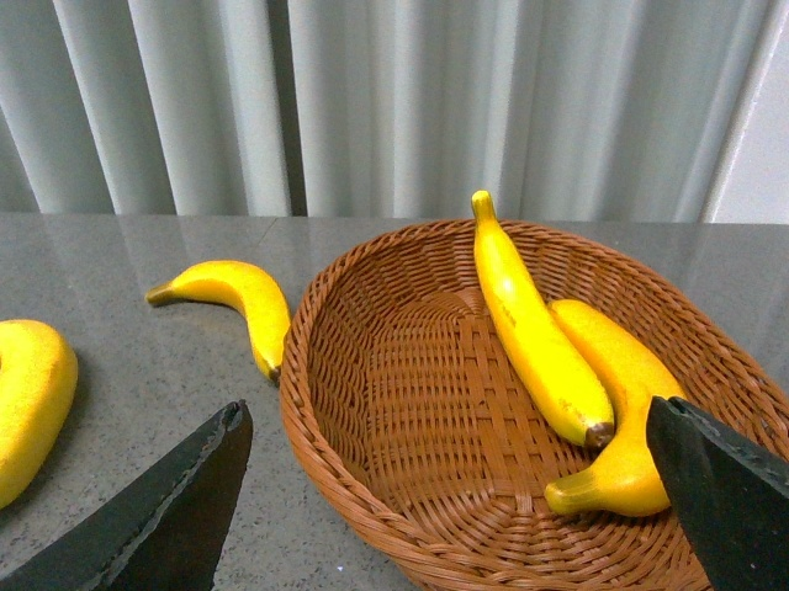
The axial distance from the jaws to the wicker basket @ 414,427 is 14.4 cm.
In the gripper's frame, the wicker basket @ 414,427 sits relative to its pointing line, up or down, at 14.6 cm down.
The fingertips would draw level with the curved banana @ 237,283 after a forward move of 28.6 cm.
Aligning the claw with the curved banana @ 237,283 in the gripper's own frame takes 14.1 cm left and 12.3 cm down.
